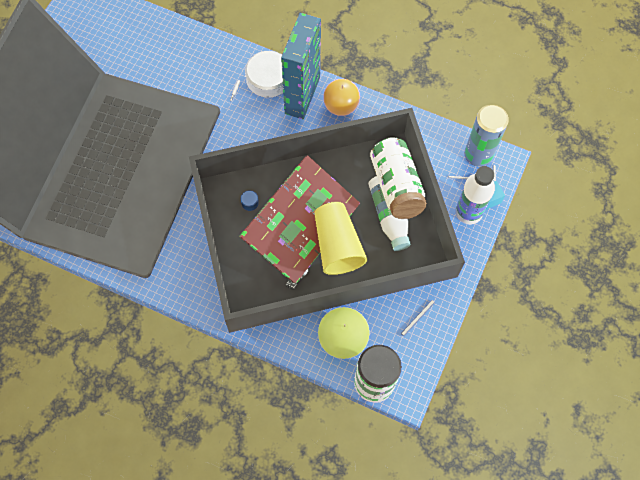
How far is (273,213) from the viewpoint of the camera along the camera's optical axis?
4.451ft

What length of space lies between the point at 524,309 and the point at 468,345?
186 mm

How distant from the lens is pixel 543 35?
2.540 meters

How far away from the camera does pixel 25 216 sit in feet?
4.659

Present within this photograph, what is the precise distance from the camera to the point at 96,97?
1525 millimetres

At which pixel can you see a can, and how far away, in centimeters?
(377,373), 122.4 centimeters

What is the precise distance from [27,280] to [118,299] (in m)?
0.257

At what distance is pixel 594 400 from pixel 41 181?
1.468 metres

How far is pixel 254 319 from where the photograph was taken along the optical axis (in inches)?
52.66

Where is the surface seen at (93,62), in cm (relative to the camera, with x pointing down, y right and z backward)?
(-32.7, -41.8, -151.8)

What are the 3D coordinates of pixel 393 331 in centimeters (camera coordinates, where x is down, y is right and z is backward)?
(15.3, 12.3, -137.4)

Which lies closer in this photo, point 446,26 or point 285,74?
point 285,74

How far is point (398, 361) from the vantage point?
4.039 ft

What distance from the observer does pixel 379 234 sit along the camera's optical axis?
4.712 feet

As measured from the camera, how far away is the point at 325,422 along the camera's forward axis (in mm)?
2094

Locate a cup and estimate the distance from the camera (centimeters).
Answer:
(338, 240), 130.4 centimeters

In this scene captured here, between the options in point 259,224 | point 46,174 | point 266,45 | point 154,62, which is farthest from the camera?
point 266,45

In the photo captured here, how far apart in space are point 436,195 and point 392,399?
0.347 meters

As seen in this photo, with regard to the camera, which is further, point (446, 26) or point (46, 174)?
point (446, 26)
